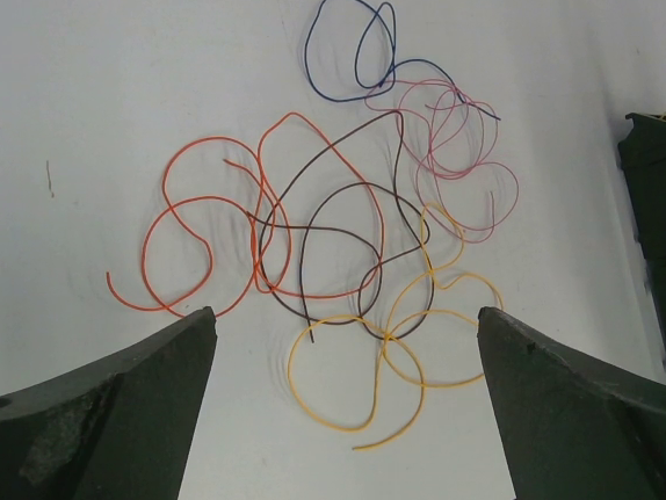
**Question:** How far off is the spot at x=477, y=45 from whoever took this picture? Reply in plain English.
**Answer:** The spot at x=477, y=45 has a depth from the camera of 0.481 m.

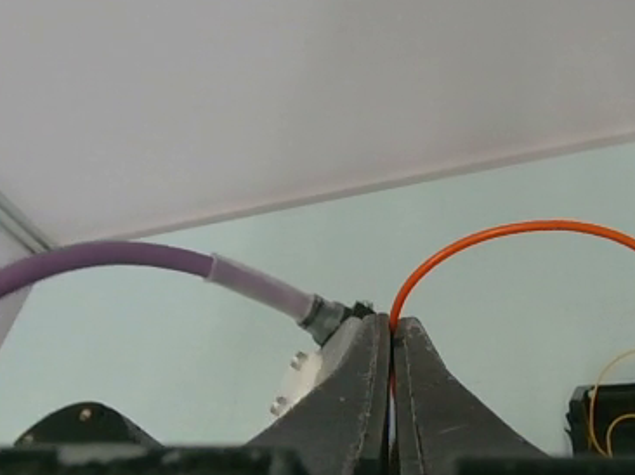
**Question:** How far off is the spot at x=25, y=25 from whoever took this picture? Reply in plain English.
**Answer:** The spot at x=25, y=25 has a depth from the camera of 0.854 m.

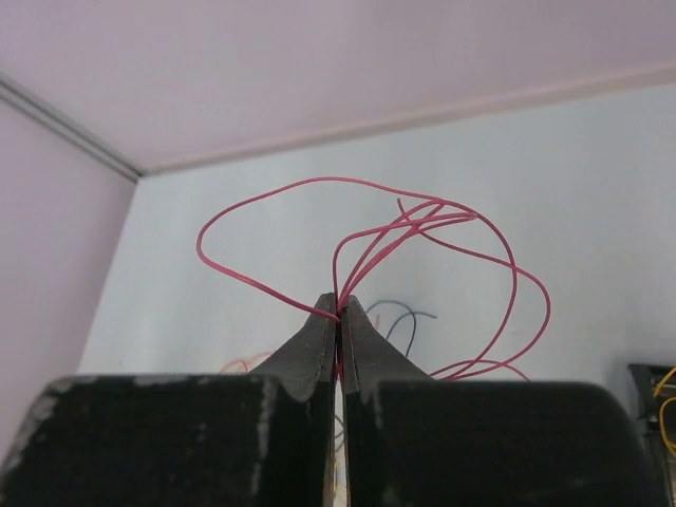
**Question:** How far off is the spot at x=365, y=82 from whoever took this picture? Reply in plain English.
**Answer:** The spot at x=365, y=82 has a depth from the camera of 0.585 m.

